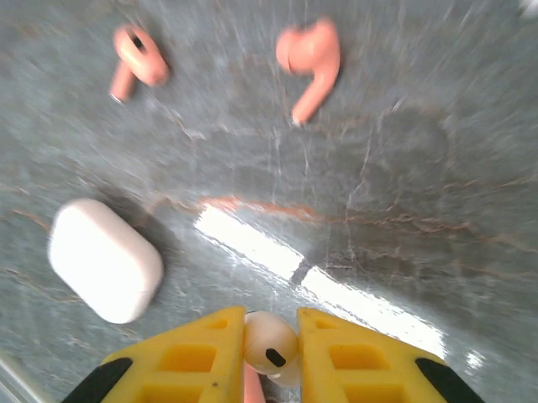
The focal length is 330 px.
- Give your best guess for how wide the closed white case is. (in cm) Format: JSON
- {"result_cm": 4.2}
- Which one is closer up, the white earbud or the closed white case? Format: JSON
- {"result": "white earbud"}
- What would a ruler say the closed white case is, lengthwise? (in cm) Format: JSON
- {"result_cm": 6.1}
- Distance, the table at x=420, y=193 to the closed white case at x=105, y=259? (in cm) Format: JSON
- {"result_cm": 13.1}
